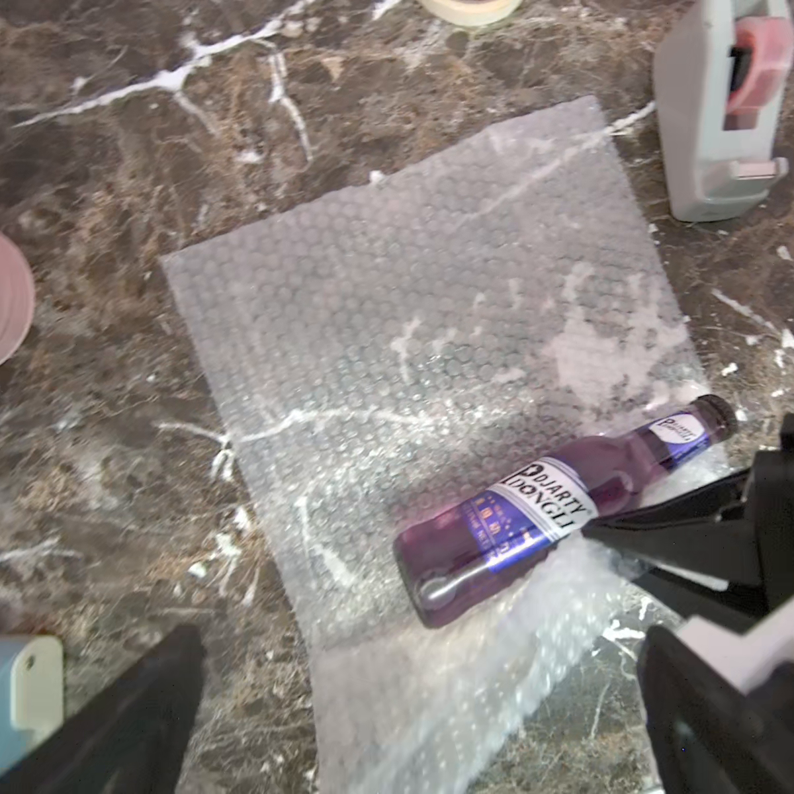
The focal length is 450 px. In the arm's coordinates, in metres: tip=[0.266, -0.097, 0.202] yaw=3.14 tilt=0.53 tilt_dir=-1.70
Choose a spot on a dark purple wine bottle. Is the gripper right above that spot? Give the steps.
Dark purple wine bottle: at (541, 522)
Spot straight below the gripper: (397, 496)
Error right in the picture ≈ 0.075 m
Error up in the picture ≈ -0.006 m
Picture right, in the arm's axes = (cos(yaw), sin(yaw)) = (cos(3.14), sin(3.14)) = (-1.000, 0.002)
Picture up, in the arm's axes = (-sin(yaw), cos(yaw)) = (-0.002, -1.000)
Move = error right × picture right + error up × picture up = 0.075 × (-1.000, 0.002) + (-0.006) × (-0.002, -1.000) = (-0.075, 0.006) m
New position = tip + move = (0.266, -0.097) + (-0.075, 0.006) = (0.191, -0.091) m
Length of the move = √((-0.075)² + 0.006²) = 0.075 m
Lined up (within 0.02 m)? 0.075 ≥ 0.02, so no
